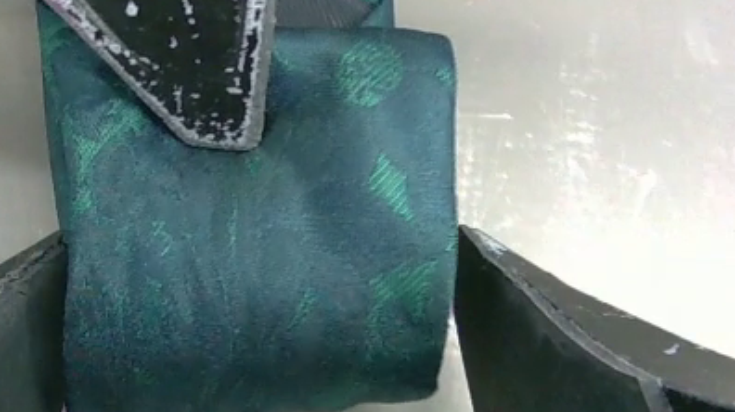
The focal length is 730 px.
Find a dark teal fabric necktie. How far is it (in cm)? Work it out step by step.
Position in the image: (273, 279)
Edges: (56, 185), (452, 156)
Span in the image = √((452 - 56)² + (185 - 156)²) = 397 px
Actual span ≈ 6.7 cm
Depth = focal length × actual span / span in the image = 730 × 6.7 / 397 = 12.3 cm
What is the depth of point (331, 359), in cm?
12.0
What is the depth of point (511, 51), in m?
0.17
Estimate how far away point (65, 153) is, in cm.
12.1
